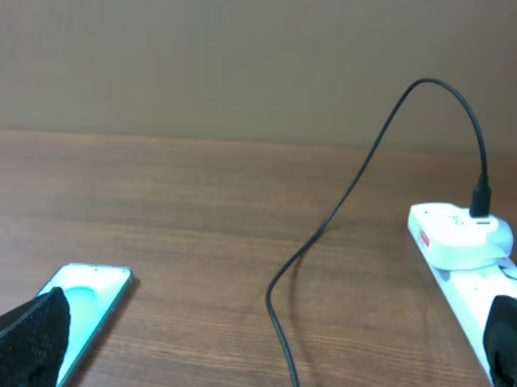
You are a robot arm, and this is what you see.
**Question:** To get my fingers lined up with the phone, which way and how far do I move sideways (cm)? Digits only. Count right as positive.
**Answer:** -15.2

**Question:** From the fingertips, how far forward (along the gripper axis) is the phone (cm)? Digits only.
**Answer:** 21.1

